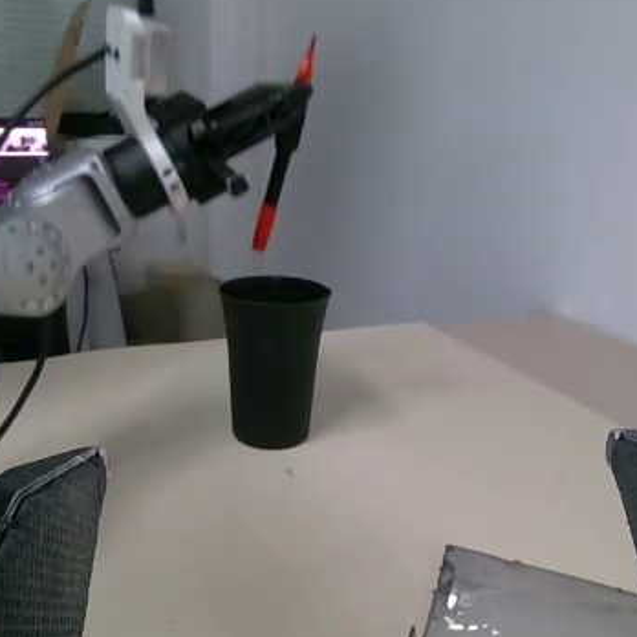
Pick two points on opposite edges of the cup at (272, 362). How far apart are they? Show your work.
Physical size ≈ 6.5 cm
Opposite edges: (229, 362), (317, 362)
Apparent size = 317 - 229 = 88 px
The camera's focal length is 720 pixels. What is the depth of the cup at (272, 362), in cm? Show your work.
Distance = focal length * physical size / apparent size = 720 * 6.5 / 88 = 53.2 cm
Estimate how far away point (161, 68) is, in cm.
44.1
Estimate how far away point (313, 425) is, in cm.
60.0
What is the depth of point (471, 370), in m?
0.757
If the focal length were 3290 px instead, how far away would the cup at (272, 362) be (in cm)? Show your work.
Distance = focal length * physical size / apparent size = 3290 * 6.5 / 88 = 243.0 cm
